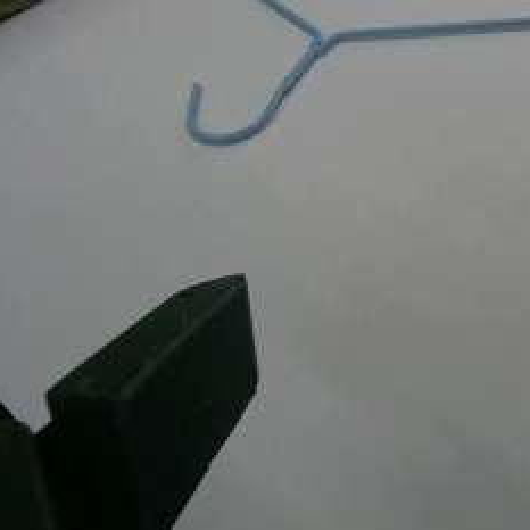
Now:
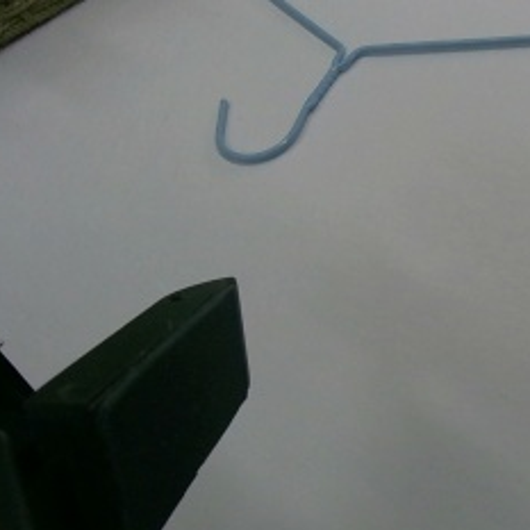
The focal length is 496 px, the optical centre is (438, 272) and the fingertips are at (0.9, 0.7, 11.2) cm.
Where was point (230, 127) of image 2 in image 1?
[202, 110]
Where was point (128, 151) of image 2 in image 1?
[96, 134]
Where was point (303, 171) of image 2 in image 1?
[278, 153]
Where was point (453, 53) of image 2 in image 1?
[432, 37]
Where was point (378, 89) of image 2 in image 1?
[356, 74]
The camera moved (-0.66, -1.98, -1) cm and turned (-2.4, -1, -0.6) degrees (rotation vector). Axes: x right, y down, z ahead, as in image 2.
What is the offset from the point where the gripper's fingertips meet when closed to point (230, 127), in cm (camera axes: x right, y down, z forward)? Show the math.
In image 1: (202, 110)
Lens distortion: small
Corrected for the turn = (202, 110) rotated by (2.4, 1, 0.6) degrees = (211, 86)
Parallax in y = 86 - 127 = -41 px
Pixels from centre = 86 - 272 = -186 px
Depth = (focal length * move down - pixels from centre * move ahead) / parallax = (496 * (-1.98) - (-186) * (-1)) / (-41) = (-982.08 - 186) / (-41) = -1168.08 / (-41) = 28.5 cm
Right of the camera = (x - centre x) * depth / focal length = (230 - 438) * 28.5 / 496 = -12.0 cm
Down from the camera = (y - centre y) * depth / focal length = (127 - 272) * 28.5 / 496 = -8.3 cm
Offset = (right, down, depth) - fingertips = (-12.0, -8.3, 28.5) - (0.9, 0.7, 11.2) = (-12.9, -9.0, 17.3) cm
Between the fingers? no
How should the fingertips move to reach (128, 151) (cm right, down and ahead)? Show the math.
In image 1: (96, 134)
Lens distortion: small
Corrected for the turn = (96, 134) rotated by (2.4, 1, 0.6) degrees = (106, 110)
Parallax in y = 110 - 151 = -41 px
Pixels from centre = 110 - 272 = -162 px
Depth = (focal length * move down - pixels from centre * move ahead) / parallax = (496 * (-1.98) - (-162) * (-1)) / (-41) = (-982.08 - 162) / (-41) = -1144.08 / (-41) = 27.9 cm
Right of the camera: about -17.6 cm
Down from the camera: about -6.9 cm
Offset = (right, down, depth) - fingertips = (-17.6, -6.9, 27.9) - (0.9, 0.7, 11.2) = (-18.5, -7.6, 16.7) cm
Between the fingers? no
